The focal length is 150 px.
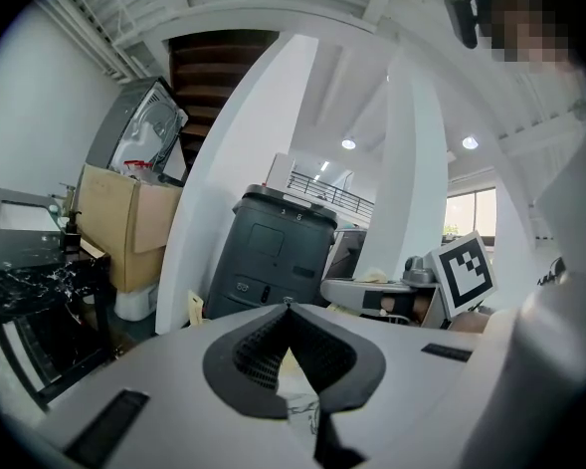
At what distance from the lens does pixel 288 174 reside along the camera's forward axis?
1941 millimetres

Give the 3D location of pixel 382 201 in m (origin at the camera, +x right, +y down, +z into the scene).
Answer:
(0.394, -0.142, 0.599)

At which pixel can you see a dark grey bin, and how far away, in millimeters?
(278, 253), 690 millimeters

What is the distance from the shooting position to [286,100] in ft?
4.155

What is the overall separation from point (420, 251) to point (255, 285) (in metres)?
0.684

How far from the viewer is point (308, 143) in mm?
5103

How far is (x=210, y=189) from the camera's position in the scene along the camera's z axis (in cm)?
64.5

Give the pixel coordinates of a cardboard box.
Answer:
[117,222]

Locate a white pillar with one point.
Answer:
(217, 172)

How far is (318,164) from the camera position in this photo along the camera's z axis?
18.546 feet

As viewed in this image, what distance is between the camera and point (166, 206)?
1.667ft

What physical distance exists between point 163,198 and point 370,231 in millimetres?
894

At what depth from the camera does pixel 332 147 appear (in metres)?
5.098

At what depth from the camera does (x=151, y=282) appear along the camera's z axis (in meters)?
0.550

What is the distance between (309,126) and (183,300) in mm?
6084

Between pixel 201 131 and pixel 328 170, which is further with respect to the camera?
pixel 328 170

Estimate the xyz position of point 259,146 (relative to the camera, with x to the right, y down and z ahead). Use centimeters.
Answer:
(-27.3, -71.8, 109.9)

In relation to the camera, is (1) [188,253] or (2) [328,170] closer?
(1) [188,253]

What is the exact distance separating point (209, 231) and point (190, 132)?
1.921 m

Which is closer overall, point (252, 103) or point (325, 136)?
point (252, 103)
